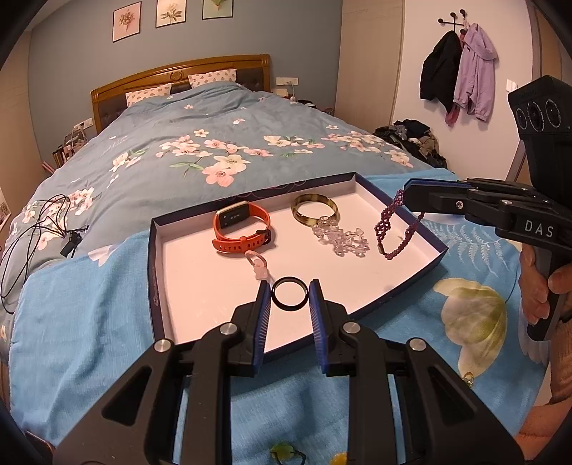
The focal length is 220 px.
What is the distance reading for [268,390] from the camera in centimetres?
13.2

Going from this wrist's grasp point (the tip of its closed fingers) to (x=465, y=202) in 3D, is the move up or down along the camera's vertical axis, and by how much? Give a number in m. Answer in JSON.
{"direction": "up", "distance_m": 0.052}

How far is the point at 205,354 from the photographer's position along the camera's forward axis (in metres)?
0.062

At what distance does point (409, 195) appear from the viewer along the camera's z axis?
0.427ft

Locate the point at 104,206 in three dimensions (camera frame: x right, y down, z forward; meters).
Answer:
(-0.433, -0.056, 0.383)

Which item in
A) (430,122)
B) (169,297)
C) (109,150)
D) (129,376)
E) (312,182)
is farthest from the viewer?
(430,122)

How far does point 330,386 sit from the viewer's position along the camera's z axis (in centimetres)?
13.5

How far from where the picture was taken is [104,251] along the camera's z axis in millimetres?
218

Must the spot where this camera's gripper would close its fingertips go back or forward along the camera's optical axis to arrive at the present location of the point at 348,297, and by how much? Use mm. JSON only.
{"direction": "forward", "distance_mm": 68}

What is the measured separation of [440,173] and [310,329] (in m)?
0.516

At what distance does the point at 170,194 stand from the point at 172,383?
431mm

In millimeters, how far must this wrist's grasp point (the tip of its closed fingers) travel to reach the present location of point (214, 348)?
70

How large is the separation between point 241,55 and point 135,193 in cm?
198.9

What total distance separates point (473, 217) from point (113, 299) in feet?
1.039

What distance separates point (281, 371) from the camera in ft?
0.475

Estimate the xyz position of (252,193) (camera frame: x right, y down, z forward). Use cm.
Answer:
(-4.5, -4.7, 27.4)

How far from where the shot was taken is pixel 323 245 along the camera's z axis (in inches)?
9.82

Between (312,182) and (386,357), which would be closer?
(386,357)

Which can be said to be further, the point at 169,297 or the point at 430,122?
the point at 430,122

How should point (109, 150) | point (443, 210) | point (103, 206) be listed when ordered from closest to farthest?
point (443, 210), point (103, 206), point (109, 150)

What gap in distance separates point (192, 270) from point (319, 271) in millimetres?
132

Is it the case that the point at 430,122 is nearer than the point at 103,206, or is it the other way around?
the point at 103,206

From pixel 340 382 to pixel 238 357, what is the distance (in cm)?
11.7

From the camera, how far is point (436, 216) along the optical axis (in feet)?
1.000

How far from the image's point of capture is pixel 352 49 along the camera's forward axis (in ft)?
5.655

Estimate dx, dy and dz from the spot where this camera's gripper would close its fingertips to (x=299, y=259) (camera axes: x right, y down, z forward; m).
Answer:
(0.012, -0.004, 0.101)

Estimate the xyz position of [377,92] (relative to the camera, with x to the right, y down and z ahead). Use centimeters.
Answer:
(87.2, -135.6, 172.7)
